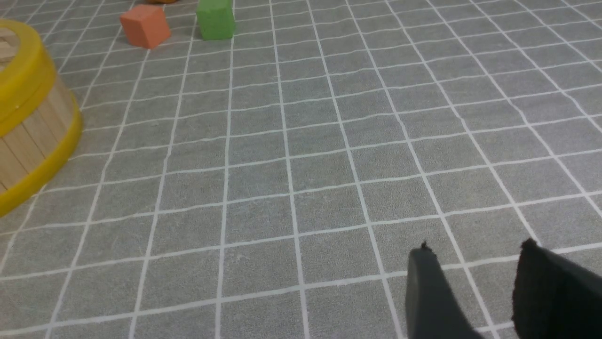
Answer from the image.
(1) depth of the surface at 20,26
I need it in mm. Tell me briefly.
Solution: The surface at 20,26 has a depth from the camera of 373 mm.
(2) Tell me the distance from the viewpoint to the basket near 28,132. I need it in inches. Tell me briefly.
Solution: The estimated depth of the basket near 28,132 from the camera is 12.5 in.
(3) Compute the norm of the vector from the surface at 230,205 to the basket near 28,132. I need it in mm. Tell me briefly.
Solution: As the crow flies, the surface at 230,205 to the basket near 28,132 is 161 mm.
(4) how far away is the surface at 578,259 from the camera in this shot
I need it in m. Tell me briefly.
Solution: Looking through the camera, the surface at 578,259 is about 0.247 m away.
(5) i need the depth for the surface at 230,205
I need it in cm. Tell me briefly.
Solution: The depth of the surface at 230,205 is 30.2 cm.
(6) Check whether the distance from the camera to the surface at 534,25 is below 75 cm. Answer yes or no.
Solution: yes
